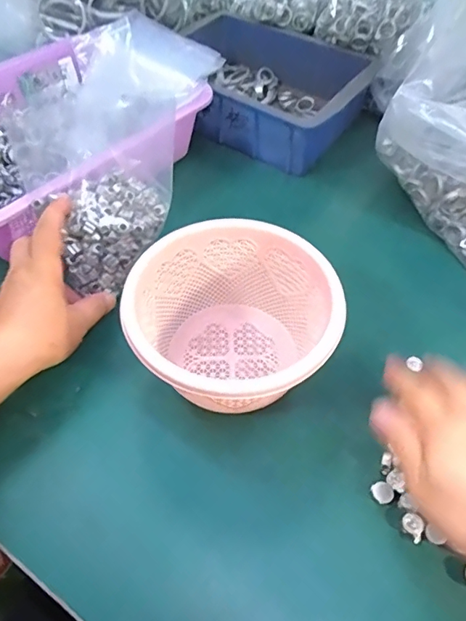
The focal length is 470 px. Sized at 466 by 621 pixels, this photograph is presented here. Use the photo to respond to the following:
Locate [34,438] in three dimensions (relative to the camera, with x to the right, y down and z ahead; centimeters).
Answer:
(-14.9, 9.6, 35.5)

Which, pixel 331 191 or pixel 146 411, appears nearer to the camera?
pixel 146 411

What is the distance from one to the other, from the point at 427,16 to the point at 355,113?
126 millimetres

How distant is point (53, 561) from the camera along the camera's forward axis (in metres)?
0.308

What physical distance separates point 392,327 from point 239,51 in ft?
1.532

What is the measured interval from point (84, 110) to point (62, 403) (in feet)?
1.134

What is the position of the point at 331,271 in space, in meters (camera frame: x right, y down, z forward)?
(0.070, -0.028, 0.339)

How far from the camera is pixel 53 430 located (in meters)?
0.360

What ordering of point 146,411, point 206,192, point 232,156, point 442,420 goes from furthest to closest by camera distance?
point 232,156, point 206,192, point 146,411, point 442,420

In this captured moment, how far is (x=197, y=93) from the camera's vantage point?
49.2 centimetres

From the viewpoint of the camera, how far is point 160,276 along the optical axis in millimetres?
363

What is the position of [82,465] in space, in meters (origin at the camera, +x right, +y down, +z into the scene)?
(-0.111, 0.114, 0.349)

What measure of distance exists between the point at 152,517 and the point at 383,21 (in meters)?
0.572

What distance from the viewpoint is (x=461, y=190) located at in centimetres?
43.7

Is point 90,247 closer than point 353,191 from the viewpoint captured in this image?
Yes

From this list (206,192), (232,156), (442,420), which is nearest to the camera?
(442,420)

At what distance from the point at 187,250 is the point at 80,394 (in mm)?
142

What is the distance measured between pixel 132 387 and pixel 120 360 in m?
0.025

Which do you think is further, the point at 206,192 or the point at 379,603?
the point at 206,192

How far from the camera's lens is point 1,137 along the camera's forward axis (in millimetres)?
506

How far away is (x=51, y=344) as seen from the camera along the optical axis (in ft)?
1.109

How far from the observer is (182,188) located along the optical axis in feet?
1.653

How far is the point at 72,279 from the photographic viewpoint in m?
0.407
